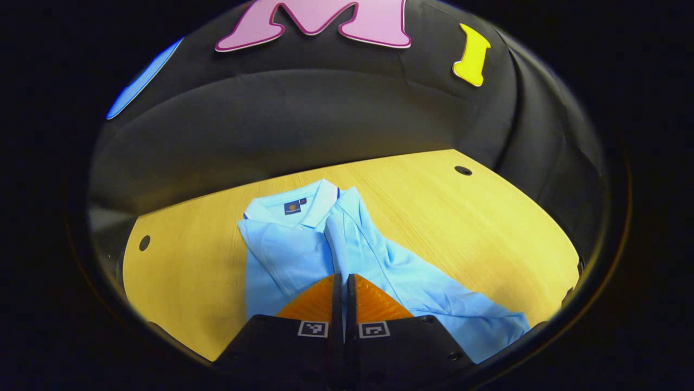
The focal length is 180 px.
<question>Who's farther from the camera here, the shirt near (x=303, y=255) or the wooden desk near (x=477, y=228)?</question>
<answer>The wooden desk is further.</answer>
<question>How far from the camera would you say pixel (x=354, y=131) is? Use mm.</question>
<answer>Estimated at 324 millimetres.</answer>
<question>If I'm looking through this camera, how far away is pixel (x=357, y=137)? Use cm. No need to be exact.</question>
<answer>34 centimetres or so.</answer>
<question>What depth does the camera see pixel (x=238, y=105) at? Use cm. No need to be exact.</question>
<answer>The depth is 19 centimetres.</answer>
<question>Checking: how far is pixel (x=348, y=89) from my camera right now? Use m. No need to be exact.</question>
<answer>Looks like 0.24 metres.</answer>
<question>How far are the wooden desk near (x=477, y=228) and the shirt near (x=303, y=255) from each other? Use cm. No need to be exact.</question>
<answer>Roughly 28 centimetres in a straight line.</answer>
